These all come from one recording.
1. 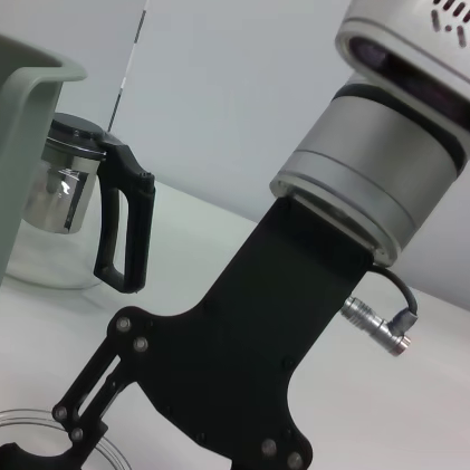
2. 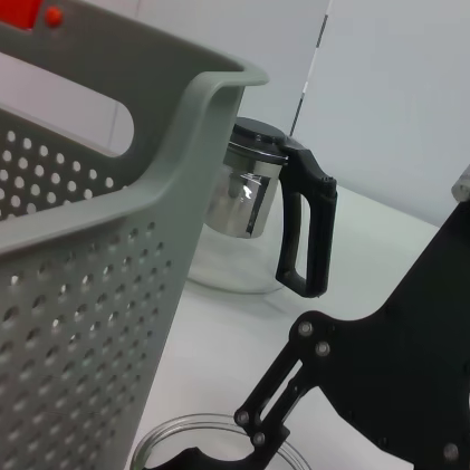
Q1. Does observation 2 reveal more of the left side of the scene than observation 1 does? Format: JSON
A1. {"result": "yes"}

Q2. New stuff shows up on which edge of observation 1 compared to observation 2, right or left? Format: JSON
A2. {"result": "right"}

